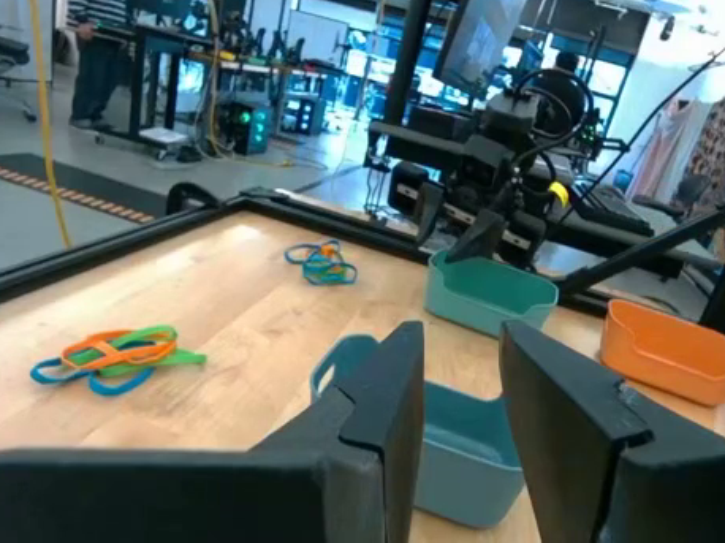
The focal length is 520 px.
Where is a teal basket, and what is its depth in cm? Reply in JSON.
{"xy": [475, 304], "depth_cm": 58.6}
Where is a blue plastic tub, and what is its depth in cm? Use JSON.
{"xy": [470, 470], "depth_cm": 29.7}
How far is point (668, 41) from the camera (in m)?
4.256
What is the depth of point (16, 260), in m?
2.113
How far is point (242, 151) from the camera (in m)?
4.369
